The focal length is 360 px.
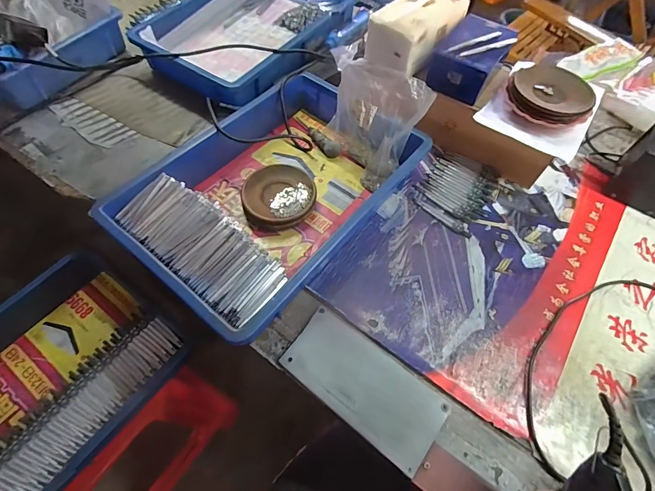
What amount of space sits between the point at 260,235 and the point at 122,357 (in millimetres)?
300

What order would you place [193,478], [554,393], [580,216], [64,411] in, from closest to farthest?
[554,393]
[64,411]
[580,216]
[193,478]

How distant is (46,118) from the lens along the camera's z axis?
0.65 m

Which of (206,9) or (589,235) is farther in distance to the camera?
(206,9)

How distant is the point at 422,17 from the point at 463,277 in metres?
0.40

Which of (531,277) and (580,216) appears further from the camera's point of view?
(580,216)

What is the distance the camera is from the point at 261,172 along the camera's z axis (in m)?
0.58

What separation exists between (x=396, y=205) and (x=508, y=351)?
27.0cm

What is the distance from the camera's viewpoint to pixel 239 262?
0.47 meters

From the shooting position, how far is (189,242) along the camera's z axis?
468 mm

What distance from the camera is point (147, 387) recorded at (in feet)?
1.70

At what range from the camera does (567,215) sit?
590 millimetres

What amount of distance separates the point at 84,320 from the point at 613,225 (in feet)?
2.99

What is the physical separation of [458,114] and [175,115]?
51.8cm

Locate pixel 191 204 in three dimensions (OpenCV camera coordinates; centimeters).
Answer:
(-18.6, -5.5, 48.5)

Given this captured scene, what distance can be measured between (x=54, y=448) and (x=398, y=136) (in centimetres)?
68.8

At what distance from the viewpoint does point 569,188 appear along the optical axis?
24.30 inches

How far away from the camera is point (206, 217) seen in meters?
0.48

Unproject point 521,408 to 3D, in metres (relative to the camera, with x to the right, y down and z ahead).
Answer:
(0.236, 0.198, 0.433)

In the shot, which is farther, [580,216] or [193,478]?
[193,478]

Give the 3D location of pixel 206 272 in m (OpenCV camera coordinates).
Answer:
(-0.158, 0.036, 0.465)

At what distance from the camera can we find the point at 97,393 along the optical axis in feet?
1.80

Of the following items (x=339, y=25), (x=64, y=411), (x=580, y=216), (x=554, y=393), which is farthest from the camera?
(x=339, y=25)
